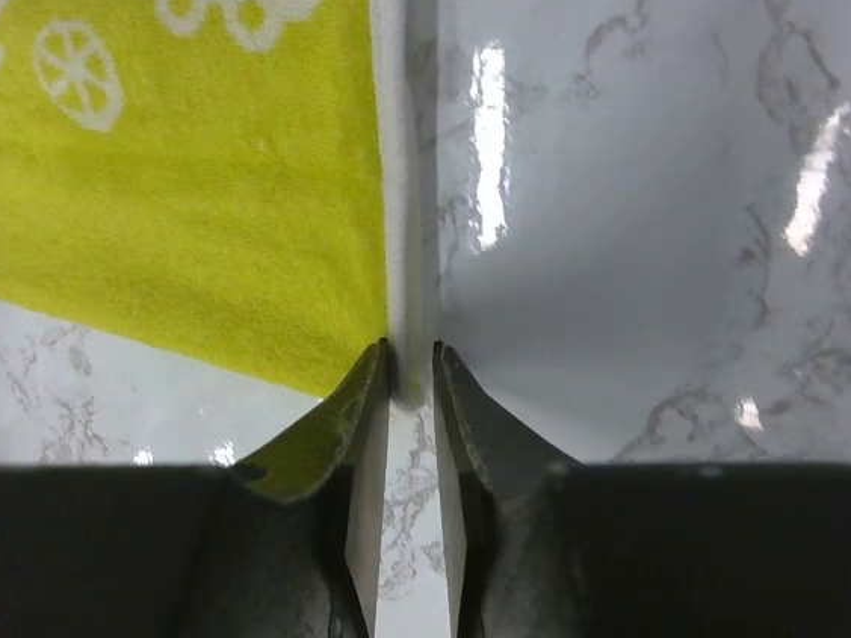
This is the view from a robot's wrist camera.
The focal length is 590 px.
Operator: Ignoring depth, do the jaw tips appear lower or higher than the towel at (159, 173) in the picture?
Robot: lower
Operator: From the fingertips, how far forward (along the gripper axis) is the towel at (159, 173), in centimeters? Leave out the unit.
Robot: 4.7
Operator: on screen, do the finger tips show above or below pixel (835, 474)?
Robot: above
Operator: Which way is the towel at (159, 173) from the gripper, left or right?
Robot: left
